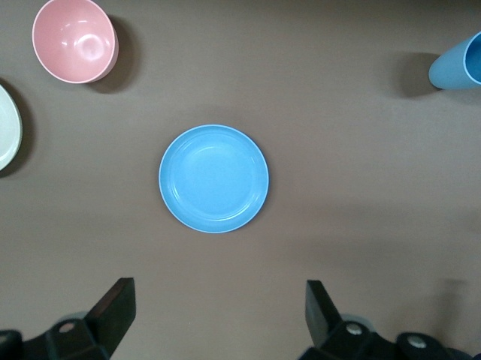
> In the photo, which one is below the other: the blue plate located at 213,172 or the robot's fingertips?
The robot's fingertips.
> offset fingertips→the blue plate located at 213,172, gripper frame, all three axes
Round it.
Left by 4 cm; up by 3 cm; forward by 38 cm.
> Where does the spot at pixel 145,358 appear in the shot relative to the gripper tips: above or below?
Below.
